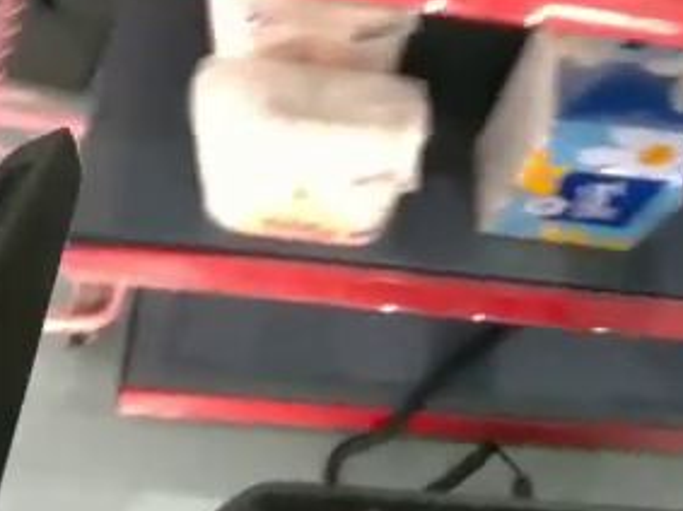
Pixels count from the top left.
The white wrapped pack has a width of 6.4in.
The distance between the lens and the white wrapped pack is 22.3in.
